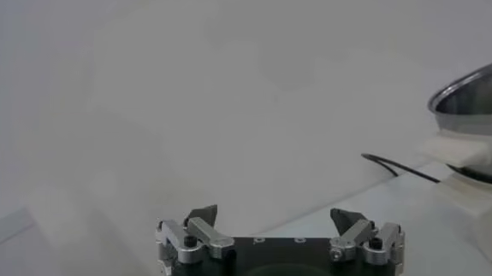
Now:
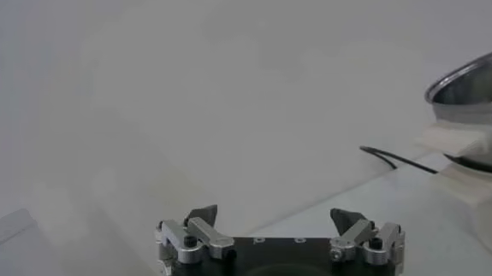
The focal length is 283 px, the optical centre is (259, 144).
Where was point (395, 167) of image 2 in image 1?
[397, 175]
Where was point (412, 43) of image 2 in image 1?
[416, 51]
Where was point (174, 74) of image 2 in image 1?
[177, 77]
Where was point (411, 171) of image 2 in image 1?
[413, 179]
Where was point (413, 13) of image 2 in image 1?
[417, 21]
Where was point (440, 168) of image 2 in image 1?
[442, 178]
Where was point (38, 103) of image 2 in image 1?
[41, 103]
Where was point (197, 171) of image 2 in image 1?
[197, 174]
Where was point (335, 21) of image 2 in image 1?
[339, 28]
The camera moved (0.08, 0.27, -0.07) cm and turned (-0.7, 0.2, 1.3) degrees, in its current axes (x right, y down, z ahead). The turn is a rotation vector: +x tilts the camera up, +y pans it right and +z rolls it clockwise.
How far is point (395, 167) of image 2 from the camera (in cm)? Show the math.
In image 1: (397, 175)
Lens distortion: small
Corrected for the turn = (397, 175) rotated by (0.7, -0.2, -1.3) degrees = (396, 168)
Parallax in x = 396 - 395 = 1 px, too small to triangulate
Estimated depth ≈ 70.4 cm
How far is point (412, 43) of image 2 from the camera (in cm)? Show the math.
In image 1: (416, 51)
Lens distortion: small
Corrected for the turn = (416, 51) rotated by (0.7, -0.2, -1.3) degrees = (413, 44)
Parallax in x = 413 - 412 = 1 px, too small to triangulate
Estimated depth ≈ 63.8 cm
